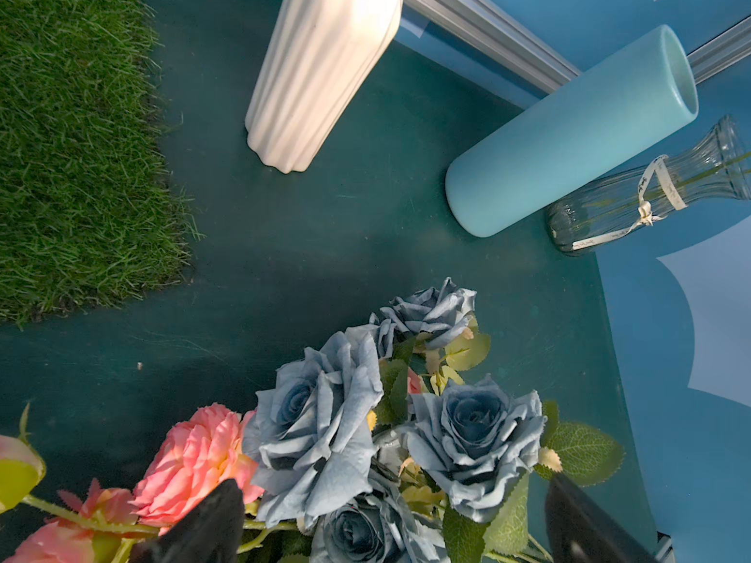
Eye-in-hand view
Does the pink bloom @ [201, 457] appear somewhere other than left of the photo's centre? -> No.
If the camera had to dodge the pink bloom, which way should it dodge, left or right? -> Right.
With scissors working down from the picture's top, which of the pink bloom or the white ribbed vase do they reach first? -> The white ribbed vase.
